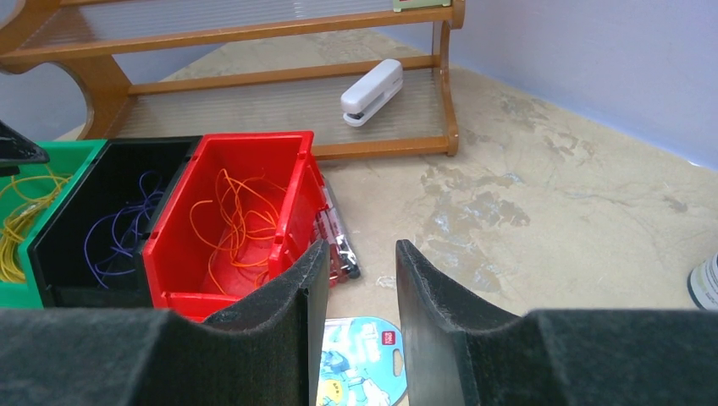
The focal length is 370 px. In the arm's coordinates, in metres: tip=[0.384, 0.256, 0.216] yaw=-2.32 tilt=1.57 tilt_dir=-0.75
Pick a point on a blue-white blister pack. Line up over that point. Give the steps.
Blue-white blister pack: pixel (360, 381)
Spot straight below the gripper: (392, 377)
Offset right in the picture ≈ -0.027 m
Offset up in the picture ≈ -0.002 m
Picture right, in the arm's axes = (cos(yaw), sin(yaw)) = (cos(-2.32), sin(-2.32)) = (-0.681, -0.732)
Picture up, in the arm's axes = (-sin(yaw), cos(yaw)) = (0.732, -0.681)
Move = offset right * picture right + offset up * picture up = -0.027 * (-0.681, -0.732) + (-0.002) * (0.732, -0.681) = (0.017, 0.021) m
Target = tip + move = (0.384, 0.256) + (0.017, 0.021) = (0.401, 0.277) m
Distance to move = sqrt(0.017^2 + 0.021^2) = 0.027 m
Lined up already (within 0.02 m)? 0.027 >= 0.02, so no
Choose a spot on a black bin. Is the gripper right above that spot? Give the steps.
Black bin: pixel (73, 287)
Spot straight below the gripper: (392, 377)
Offset right in the picture ≈ -0.301 m
Offset up in the picture ≈ 0.079 m
Picture right, in the arm's axes = (cos(yaw), sin(yaw)) = (cos(-2.32), sin(-2.32)) = (-0.681, -0.732)
Picture up, in the arm's axes = (-sin(yaw), cos(yaw)) = (0.732, -0.681)
Move = offset right * picture right + offset up * picture up = -0.301 * (-0.681, -0.732) + 0.079 * (0.732, -0.681) = (0.263, 0.167) m
Target = tip + move = (0.384, 0.256) + (0.263, 0.167) = (0.647, 0.423) m
Distance to move = sqrt(0.263^2 + 0.167^2) = 0.312 m
Lined up (within 0.02 m)? 0.312 >= 0.02, so no
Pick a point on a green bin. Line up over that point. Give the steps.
Green bin: pixel (73, 154)
Spot straight below the gripper: (392, 377)
Offset right in the picture ≈ -0.351 m
Offset up in the picture ≈ 0.229 m
Picture right, in the arm's axes = (cos(yaw), sin(yaw)) = (cos(-2.32), sin(-2.32)) = (-0.681, -0.732)
Picture up, in the arm's axes = (-sin(yaw), cos(yaw)) = (0.732, -0.681)
Move = offset right * picture right + offset up * picture up = -0.351 * (-0.681, -0.732) + 0.229 * (0.732, -0.681) = (0.407, 0.101) m
Target = tip + move = (0.384, 0.256) + (0.407, 0.101) = (0.791, 0.357) m
Distance to move = sqrt(0.407^2 + 0.101^2) = 0.419 m
Lined up already (within 0.02 m)? 0.419 >= 0.02, so no
